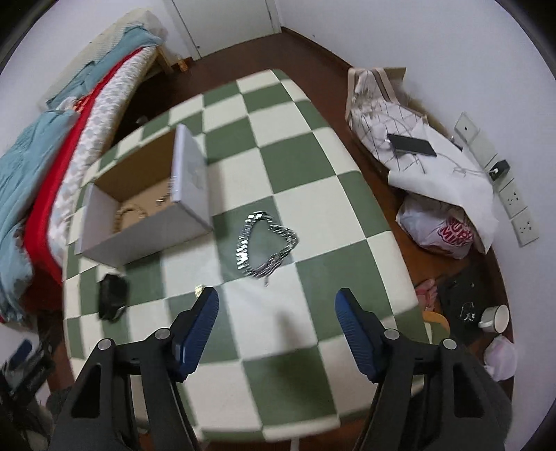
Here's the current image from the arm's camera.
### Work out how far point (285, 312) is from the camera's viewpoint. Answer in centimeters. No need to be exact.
19

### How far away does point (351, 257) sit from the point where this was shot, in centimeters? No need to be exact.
20

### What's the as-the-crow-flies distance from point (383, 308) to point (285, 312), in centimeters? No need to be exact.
9

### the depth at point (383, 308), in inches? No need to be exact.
7

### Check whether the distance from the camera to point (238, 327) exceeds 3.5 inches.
Yes

